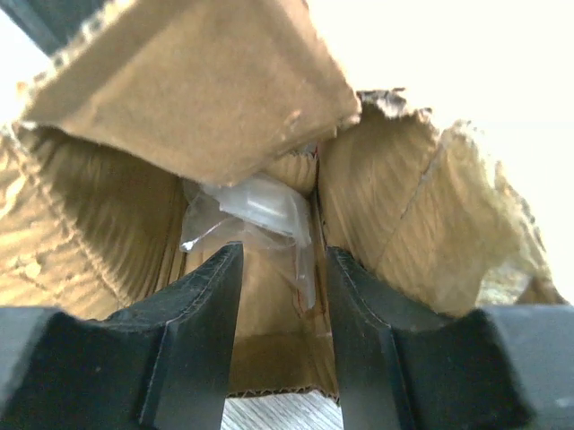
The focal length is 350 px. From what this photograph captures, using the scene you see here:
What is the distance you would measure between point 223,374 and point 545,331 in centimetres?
9.9

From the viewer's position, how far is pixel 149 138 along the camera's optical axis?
0.184 feet

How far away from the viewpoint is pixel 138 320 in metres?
0.071

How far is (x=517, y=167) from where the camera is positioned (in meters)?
0.241

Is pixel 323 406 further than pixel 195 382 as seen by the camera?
Yes

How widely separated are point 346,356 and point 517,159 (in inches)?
8.70

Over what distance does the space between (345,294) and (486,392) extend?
0.062 m

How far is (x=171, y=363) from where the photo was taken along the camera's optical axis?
0.063 meters

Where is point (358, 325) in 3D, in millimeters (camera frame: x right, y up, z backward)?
(16, -26, -81)

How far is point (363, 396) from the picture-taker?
0.253 ft

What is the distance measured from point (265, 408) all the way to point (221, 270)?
0.092m

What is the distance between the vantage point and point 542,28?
30.6 centimetres

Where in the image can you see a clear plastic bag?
[261,210]

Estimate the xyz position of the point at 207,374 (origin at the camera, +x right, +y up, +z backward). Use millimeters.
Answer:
(-21, -41, -89)

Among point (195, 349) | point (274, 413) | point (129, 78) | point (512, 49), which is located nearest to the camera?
point (129, 78)

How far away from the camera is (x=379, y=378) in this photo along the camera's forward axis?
0.207 feet

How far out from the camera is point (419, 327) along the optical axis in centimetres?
6.7

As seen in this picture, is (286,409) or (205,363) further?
(286,409)

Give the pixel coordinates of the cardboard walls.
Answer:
(390, 192)
